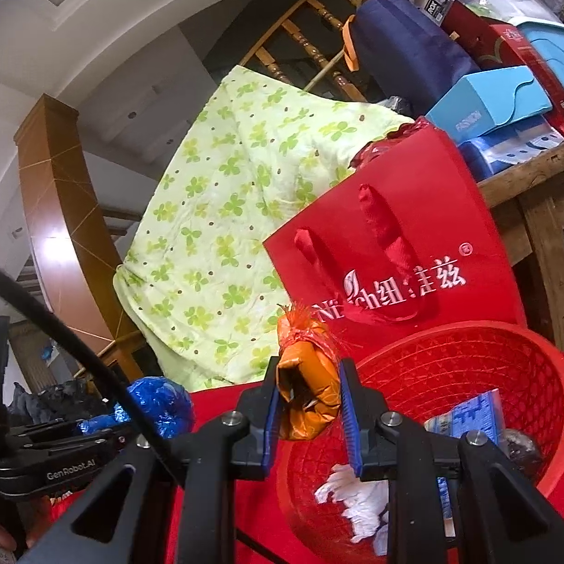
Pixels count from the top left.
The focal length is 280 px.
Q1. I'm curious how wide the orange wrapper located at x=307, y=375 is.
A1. approximately 24 millimeters

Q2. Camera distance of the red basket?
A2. approximately 288 millimeters

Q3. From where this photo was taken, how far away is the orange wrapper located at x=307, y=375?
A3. approximately 103 millimeters

